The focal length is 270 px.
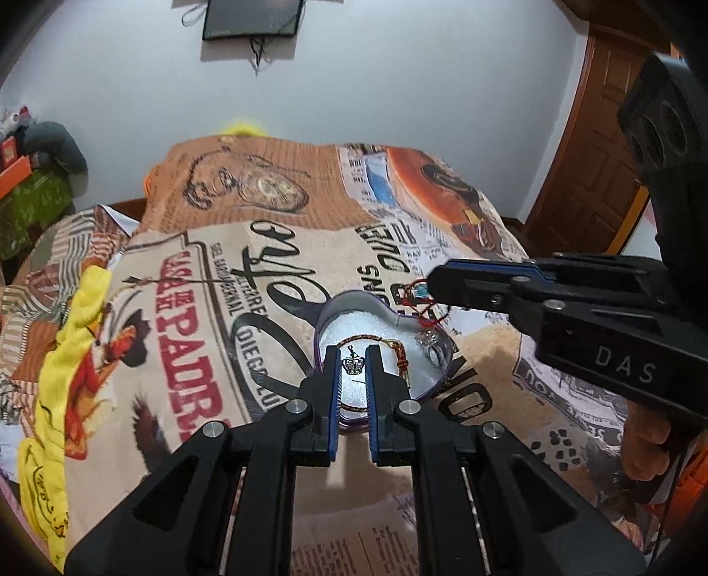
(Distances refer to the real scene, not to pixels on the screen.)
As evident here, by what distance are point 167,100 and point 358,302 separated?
1291 millimetres

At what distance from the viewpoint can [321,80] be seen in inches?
37.64

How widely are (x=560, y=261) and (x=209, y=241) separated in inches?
13.64

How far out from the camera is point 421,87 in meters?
1.074

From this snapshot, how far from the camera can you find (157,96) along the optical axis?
73.0 centimetres

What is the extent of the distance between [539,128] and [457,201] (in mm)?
1642

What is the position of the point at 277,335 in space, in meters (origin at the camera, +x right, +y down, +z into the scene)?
(-0.060, 0.039, 0.204)

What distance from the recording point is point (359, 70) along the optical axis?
0.958 metres

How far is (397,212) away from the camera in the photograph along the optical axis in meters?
0.427

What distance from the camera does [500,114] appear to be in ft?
4.127

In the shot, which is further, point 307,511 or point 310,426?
point 307,511

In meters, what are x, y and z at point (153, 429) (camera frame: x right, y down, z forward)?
(-0.134, 0.095, 0.125)

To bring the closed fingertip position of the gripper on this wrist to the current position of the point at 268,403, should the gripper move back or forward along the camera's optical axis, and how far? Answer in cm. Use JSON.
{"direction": "forward", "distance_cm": 4.0}

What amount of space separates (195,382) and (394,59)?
4.620 ft

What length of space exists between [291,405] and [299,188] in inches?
18.36

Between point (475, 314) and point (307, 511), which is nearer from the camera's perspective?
point (307, 511)

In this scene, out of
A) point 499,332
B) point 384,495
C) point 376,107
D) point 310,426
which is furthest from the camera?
point 376,107

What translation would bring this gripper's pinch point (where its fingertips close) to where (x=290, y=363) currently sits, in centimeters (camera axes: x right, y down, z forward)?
(-4.8, 2.3, 6.4)

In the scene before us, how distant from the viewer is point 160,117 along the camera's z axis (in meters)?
0.805

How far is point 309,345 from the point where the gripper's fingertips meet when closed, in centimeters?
8.7

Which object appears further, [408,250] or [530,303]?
[408,250]

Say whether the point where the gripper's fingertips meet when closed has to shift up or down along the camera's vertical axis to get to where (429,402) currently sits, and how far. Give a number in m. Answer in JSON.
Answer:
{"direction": "down", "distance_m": 0.053}

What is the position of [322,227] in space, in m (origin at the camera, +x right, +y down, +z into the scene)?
(-0.046, -0.084, 0.383)

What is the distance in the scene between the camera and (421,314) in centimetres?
25.4

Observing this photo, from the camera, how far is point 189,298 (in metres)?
0.202

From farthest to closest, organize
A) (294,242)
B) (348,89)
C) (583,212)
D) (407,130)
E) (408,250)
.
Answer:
(583,212) > (407,130) > (348,89) > (408,250) > (294,242)

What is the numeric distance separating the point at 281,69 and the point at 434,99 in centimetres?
78.1
